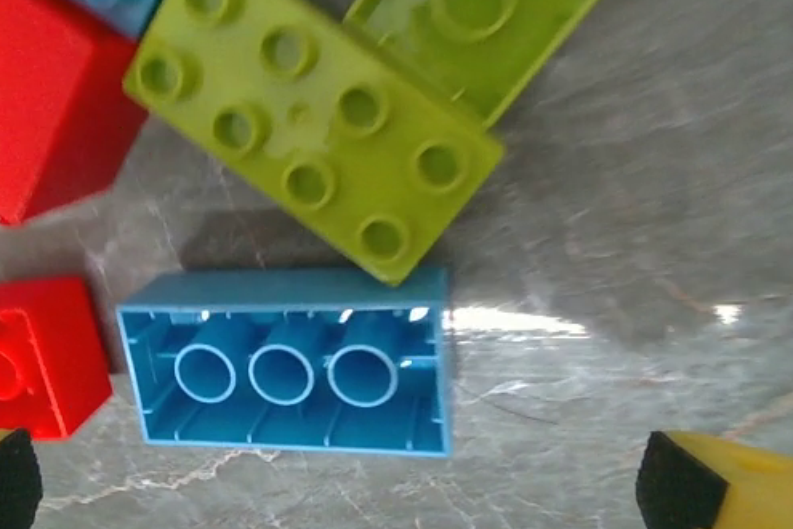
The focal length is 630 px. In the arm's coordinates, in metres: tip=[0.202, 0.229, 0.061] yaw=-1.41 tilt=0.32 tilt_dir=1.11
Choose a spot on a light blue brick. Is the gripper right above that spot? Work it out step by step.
Light blue brick: pixel (284, 358)
Where the gripper would land: (372, 376)
Gap right in the image ≈ -0.018 m
Gap up in the image ≈ 0.000 m
Image right, in the arm's axes = (cos(yaw), sin(yaw)) = (cos(-1.41), sin(-1.41)) = (0.160, -0.987)
Image up, in the arm's axes = (-sin(yaw), cos(yaw)) = (0.987, 0.160)
Move = gap right × image right + gap up × image up = -0.018 × (0.160, -0.987) + 0.000 × (0.987, 0.160) = (-0.003, 0.018) m
New position = tip + move = (0.202, 0.229) + (-0.003, 0.018) = (0.199, 0.247) m
Distance to move = √((-0.003)² + 0.018²) = 0.018 m
Lined up (within 0.02 m)? 0.018 < 0.02, so yes
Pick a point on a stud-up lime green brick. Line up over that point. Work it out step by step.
Stud-up lime green brick: pixel (366, 156)
Where the gripper would land: (372, 376)
Gap right in the image ≈ -0.001 m
Gap up in the image ≈ 0.041 m
Image right, in the arm's axes = (cos(yaw), sin(yaw)) = (cos(-1.41), sin(-1.41)) = (0.160, -0.987)
Image up, in the arm's axes = (-sin(yaw), cos(yaw)) = (0.987, 0.160)
Move = gap right × image right + gap up × image up = -0.001 × (0.160, -0.987) + 0.041 × (0.987, 0.160) = (0.040, 0.008) m
New position = tip + move = (0.202, 0.229) + (0.040, 0.008) = (0.242, 0.237) m
Distance to move = √(0.040² + 0.008²) = 0.041 m
Lined up to begin with (within 0.02 m)? 0.041 ≥ 0.02, so no
